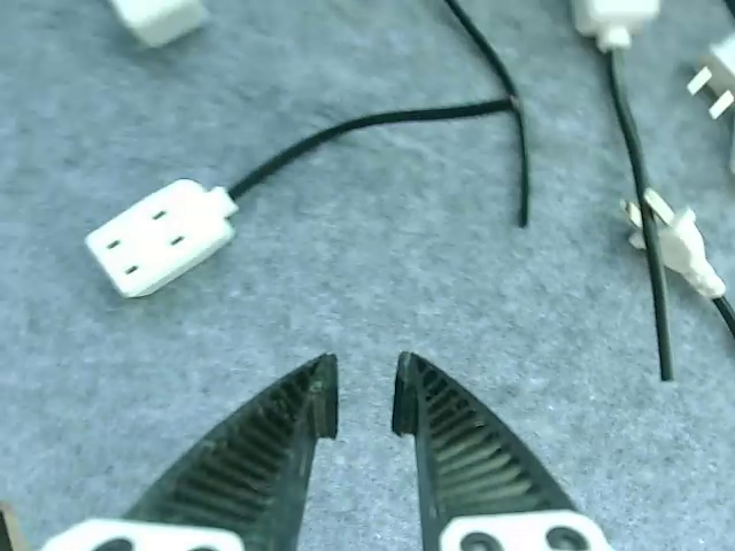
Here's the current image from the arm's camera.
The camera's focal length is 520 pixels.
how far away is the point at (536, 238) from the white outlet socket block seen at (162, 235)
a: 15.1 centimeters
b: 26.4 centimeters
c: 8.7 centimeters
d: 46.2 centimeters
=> a
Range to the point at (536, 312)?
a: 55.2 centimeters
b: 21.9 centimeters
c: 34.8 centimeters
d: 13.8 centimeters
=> b
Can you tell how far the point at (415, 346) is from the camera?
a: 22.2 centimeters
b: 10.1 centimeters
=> a
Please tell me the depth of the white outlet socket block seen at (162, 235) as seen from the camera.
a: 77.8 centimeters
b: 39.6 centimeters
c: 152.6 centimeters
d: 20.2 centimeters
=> d
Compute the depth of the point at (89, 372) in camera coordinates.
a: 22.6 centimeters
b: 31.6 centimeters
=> a
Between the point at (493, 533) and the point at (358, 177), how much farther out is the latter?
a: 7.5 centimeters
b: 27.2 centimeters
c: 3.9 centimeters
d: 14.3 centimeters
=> d
